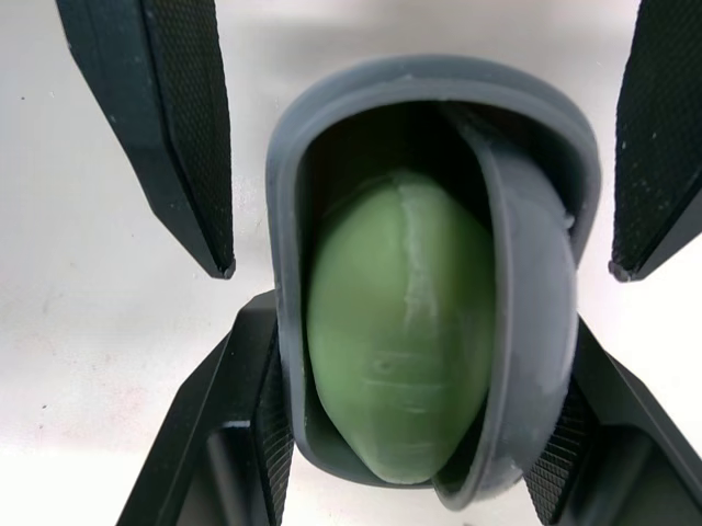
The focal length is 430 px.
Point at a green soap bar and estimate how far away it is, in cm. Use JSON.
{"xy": [400, 307], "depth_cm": 5.2}
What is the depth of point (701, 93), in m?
0.061
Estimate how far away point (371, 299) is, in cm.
5.4
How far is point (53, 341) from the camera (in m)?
0.135
